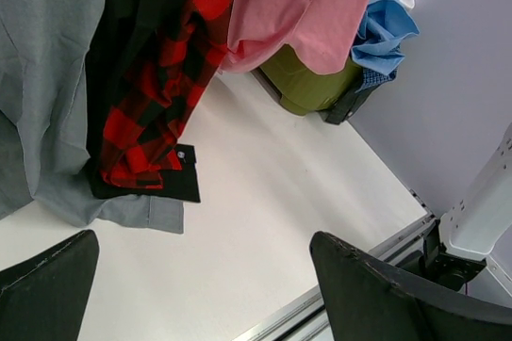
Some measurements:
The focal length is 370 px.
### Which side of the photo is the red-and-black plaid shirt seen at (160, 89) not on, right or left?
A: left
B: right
B

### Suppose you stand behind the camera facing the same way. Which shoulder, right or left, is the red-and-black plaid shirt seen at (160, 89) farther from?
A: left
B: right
B

